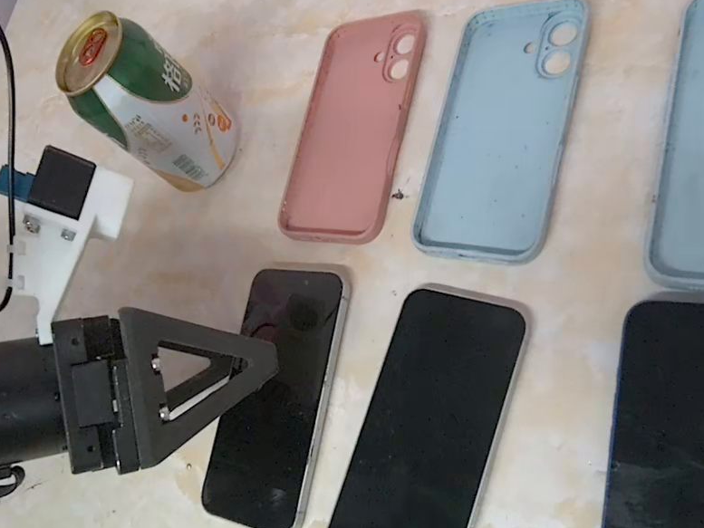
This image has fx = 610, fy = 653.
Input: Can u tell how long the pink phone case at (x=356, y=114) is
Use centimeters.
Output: roughly 15.4 centimeters
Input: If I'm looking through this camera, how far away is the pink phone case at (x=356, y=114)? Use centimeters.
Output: roughly 40.9 centimeters
